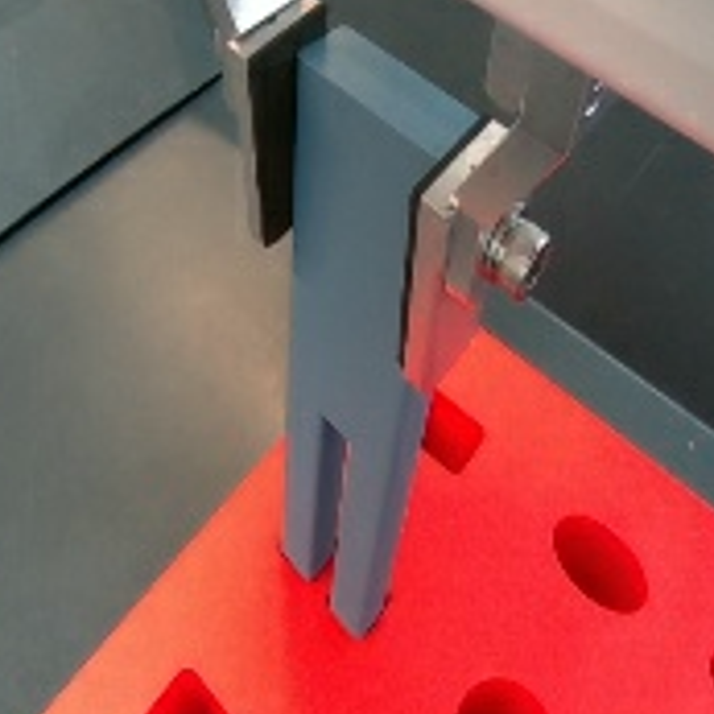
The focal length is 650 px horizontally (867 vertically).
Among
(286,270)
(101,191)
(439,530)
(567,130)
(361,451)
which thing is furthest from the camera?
(101,191)

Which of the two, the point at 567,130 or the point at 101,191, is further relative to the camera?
the point at 101,191

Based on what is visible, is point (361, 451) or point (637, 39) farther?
point (361, 451)

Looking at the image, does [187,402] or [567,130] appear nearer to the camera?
[567,130]

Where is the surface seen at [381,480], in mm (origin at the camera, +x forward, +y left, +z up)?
(172, -6, -25)

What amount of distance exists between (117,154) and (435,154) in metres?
0.376

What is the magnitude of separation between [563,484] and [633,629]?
49mm

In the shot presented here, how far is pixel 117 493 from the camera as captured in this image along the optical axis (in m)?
0.308

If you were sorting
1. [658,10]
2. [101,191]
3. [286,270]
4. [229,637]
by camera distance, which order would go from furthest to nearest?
[101,191] > [286,270] > [229,637] > [658,10]

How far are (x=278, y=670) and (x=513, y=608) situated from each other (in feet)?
0.287

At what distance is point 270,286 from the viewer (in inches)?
15.13

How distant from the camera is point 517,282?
0.354 feet

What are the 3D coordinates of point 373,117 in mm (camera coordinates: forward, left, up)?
(124, -3, 34)

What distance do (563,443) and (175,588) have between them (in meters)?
0.164

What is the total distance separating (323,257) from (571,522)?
15.8 cm

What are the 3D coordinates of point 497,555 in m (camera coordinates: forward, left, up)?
(0.247, -0.054, -0.057)

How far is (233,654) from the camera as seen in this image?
0.220 m

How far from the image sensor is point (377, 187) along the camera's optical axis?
5.14 inches

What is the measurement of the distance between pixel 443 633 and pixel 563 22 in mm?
185

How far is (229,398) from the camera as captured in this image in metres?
0.340

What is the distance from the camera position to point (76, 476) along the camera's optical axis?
1.020ft

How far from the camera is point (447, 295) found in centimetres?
12.2

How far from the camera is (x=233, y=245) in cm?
40.0
